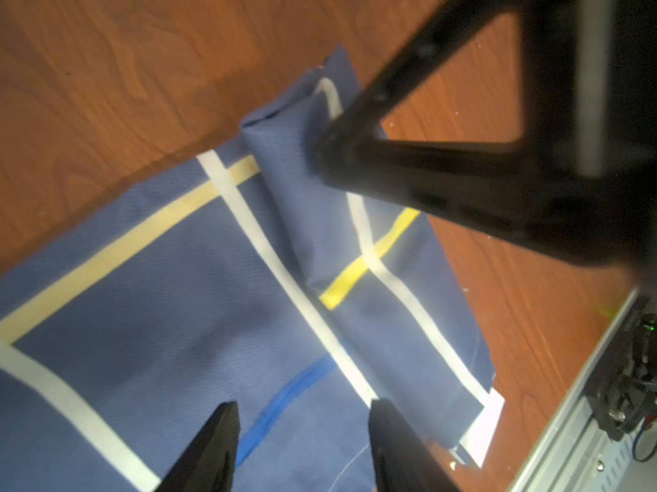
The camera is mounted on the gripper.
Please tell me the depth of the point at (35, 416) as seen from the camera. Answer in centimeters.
10.5

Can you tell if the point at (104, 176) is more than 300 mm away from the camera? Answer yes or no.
No

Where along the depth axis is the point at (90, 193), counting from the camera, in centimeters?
11.7

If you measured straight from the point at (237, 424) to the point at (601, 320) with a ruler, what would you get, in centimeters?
37.5

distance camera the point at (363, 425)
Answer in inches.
6.8

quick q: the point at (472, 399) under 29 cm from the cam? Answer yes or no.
Yes

